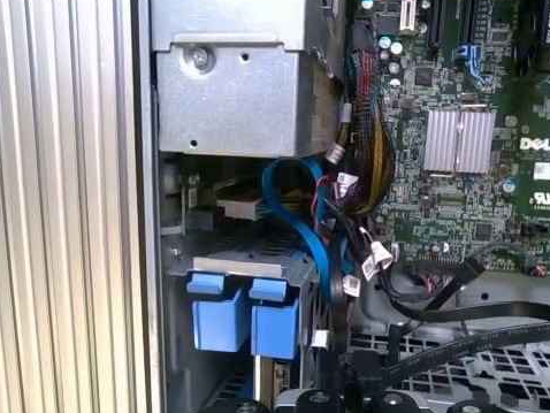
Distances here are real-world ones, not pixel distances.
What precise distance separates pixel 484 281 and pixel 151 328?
0.25m

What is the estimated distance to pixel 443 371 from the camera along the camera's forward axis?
0.30m

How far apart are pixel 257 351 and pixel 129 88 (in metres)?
0.26

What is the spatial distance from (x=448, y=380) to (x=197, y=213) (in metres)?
0.20

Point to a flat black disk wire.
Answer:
[493,333]

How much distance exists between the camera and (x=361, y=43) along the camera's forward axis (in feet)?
0.82

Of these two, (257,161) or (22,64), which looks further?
(22,64)

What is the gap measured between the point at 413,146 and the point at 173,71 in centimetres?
18.4

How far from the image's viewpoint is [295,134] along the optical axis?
192 mm

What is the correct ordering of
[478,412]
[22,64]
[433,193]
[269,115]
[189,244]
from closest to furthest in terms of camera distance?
[478,412] → [269,115] → [189,244] → [433,193] → [22,64]

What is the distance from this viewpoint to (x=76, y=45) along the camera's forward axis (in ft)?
1.29

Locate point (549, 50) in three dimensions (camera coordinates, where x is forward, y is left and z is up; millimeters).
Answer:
(226, -141, 81)

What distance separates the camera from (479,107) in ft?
0.97

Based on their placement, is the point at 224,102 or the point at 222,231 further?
the point at 222,231

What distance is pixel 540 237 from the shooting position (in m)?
0.31

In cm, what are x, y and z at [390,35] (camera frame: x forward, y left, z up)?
(30.7, -7.8, 11.6)

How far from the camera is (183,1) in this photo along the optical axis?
0.19m

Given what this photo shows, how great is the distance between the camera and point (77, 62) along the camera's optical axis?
39.7cm
